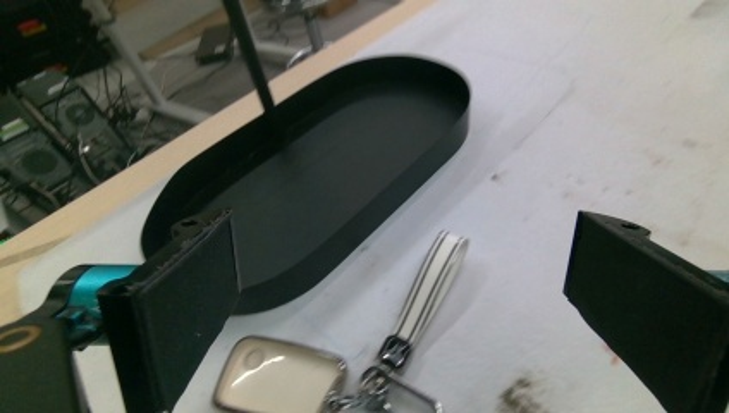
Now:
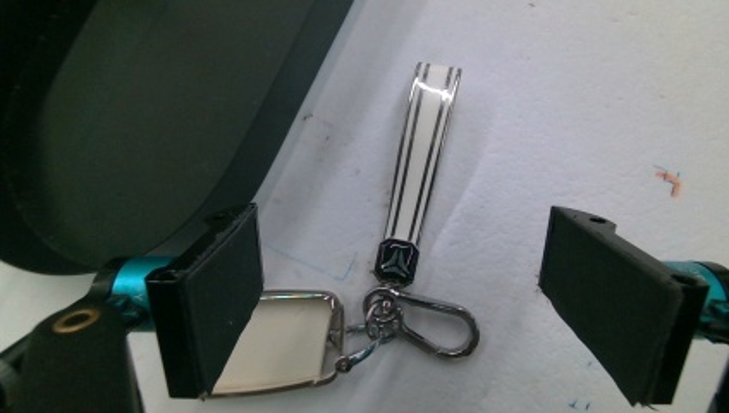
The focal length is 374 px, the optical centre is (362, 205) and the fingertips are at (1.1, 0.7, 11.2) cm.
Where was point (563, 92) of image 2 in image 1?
[539, 274]
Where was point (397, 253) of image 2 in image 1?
[397, 346]
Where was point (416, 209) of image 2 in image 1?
[418, 319]
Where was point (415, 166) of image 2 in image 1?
[423, 291]
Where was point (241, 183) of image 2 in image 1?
[304, 275]
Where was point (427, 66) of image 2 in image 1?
[446, 233]
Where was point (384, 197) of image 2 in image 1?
[399, 310]
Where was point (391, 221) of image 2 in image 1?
[398, 324]
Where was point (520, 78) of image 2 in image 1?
[511, 259]
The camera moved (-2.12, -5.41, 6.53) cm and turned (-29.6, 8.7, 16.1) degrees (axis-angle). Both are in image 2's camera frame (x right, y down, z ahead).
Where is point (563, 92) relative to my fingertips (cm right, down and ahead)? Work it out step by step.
In image 1: (539, 274)
Lens distortion: small
With the camera's turn undone = (539, 274) rotated by (29.6, -8.7, -16.1) degrees = (468, 33)
Disparity in x = 468 - 563 = -95 px
Pixels from centre = 468 - 362 = 106 px
Depth = (focal length * move right - pixels from centre * move ahead) / disparity = (374 * (-2.12) - 106 * 6.53) / (-95) = (-792.88 - 692.18) / (-95) = -1485.06 / (-95) = 15.6 cm
Right of the camera = (x - centre x) * depth / focal length = (563 - 362) * 15.6 / 374 = 8.4 cm
Down from the camera = (y - centre y) * depth / focal length = (92 - 205) * 15.6 / 374 = -4.7 cm
From the fingertips = (right, down, depth) - fingertips = (8.4, -4.7, 15.6) - (1.1, 0.7, 11.2) = (7.3, -5.4, 4.4) cm
Between the fingers? no
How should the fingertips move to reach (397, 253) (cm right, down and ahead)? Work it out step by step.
In image 1: (397, 346)
Lens distortion: small
With the camera's turn undone = (397, 346) rotated by (29.6, -8.7, -16.1) degrees = (348, 142)
Disparity in y = 142 - 253 = -111 px
Pixels from centre = 142 - 205 = -63 px
Depth = (focal length * move down - pixels from centre * move ahead) / disparity = (374 * (-5.41) - (-63) * 6.53) / (-111) = (-2023.34 - (-411.39)) / (-111) = -1611.95 / (-111) = 14.5 cm
Right of the camera = (x - centre x) * depth / focal length = (397 - 362) * 14.5 / 374 = 1.4 cm
Down from the camera = (y - centre y) * depth / focal length = (253 - 205) * 14.5 / 374 = 1.9 cm
From the fingertips = (right, down, depth) - fingertips = (1.4, 1.9, 14.5) - (1.1, 0.7, 11.2) = (0.3, 1.2, 3.3) cm
Between the fingers? no
